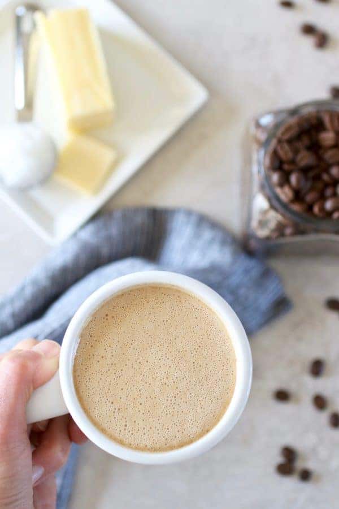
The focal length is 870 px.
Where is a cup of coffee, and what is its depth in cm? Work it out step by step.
Position in the image: (150, 369)
Endpoints: (28, 406), (247, 339)
Size in the image = sqrt((247 - 28)**2 + (406 - 339)**2) = 229 px
Real size ~ 11.3 cm
Distance = focal length * real size / size in the image = 870 * 11.3 / 229 = 42.9 cm
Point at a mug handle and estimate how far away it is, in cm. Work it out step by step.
Position in the image: (46, 401)
Endpoints: (30, 423), (59, 376)
Size in the image = sqrt((59 - 30)**2 + (423 - 376)**2) = 55 px
Real size ~ 2.7 cm
Distance = focal length * real size / size in the image = 870 * 2.7 / 55 = 42.7 cm
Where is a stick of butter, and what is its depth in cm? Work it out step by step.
Position in the image: (78, 67)
Endpoints: (60, 9), (95, 127)
Size in the image = sqrt((95 - 60)**2 + (127 - 9)**2) = 123 px
Real size ~ 8.1 cm
Distance = focal length * real size / size in the image = 870 * 8.1 / 123 = 57.3 cm
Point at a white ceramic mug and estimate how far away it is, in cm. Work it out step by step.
Position in the image: (64, 378)
Endpoints: (28, 403), (247, 340)
Size in the image = sqrt((247 - 28)**2 + (403 - 340)**2) = 228 px
Real size ~ 10.9 cm
Distance = focal length * real size / size in the image = 870 * 10.9 / 228 = 41.6 cm
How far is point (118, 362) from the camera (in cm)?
43.0
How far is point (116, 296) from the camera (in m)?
0.430
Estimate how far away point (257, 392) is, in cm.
59.6
